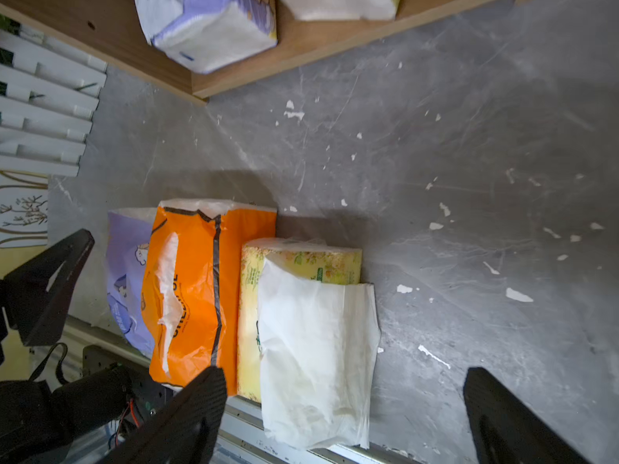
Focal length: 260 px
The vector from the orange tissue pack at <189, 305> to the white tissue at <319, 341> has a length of 11.2 cm.
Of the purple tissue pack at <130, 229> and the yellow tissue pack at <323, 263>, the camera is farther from the purple tissue pack.
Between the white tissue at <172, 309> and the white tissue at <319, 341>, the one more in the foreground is the white tissue at <319, 341>.
